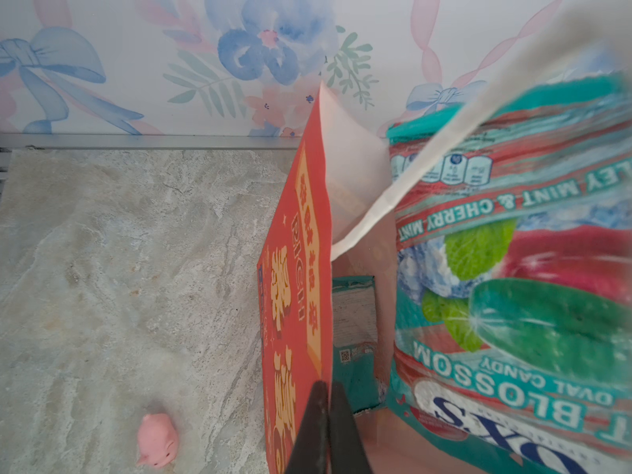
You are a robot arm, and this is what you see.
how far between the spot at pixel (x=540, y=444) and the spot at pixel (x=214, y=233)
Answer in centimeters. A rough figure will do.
around 37 cm
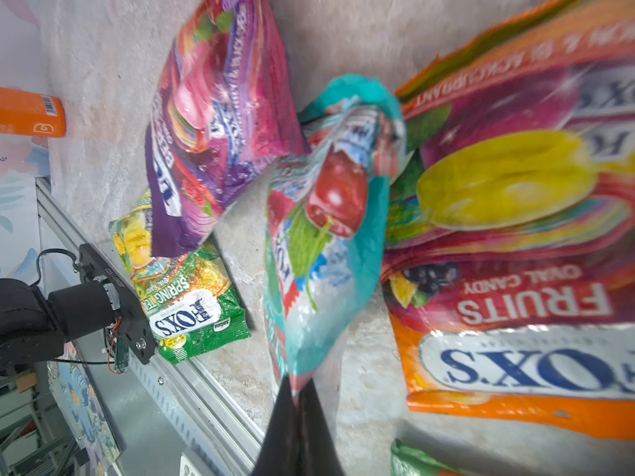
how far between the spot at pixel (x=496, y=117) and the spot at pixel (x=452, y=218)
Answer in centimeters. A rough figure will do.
around 4 cm
